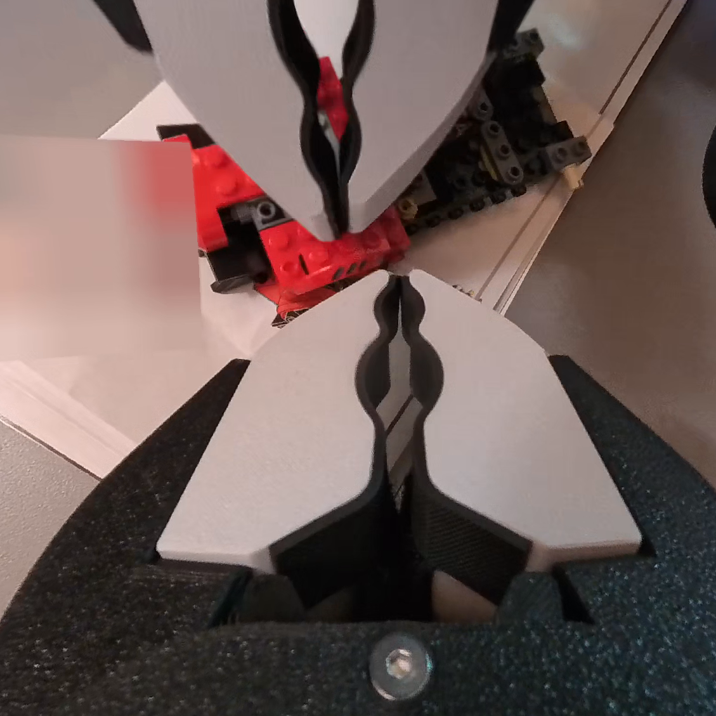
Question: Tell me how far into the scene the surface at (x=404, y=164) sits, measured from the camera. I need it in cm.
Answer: Roughly 10.4 centimetres

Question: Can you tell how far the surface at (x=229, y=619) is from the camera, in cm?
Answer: Roughly 6.4 centimetres

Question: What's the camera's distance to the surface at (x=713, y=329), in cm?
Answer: Roughly 17.6 centimetres

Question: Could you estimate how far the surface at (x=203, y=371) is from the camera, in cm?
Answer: Roughly 14.7 centimetres

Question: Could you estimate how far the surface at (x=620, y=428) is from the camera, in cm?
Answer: Roughly 7.8 centimetres

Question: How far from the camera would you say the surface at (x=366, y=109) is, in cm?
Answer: Roughly 9.3 centimetres

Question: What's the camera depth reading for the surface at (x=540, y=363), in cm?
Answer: Roughly 9.2 centimetres

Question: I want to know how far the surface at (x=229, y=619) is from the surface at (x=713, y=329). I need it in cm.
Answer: Roughly 18.8 centimetres

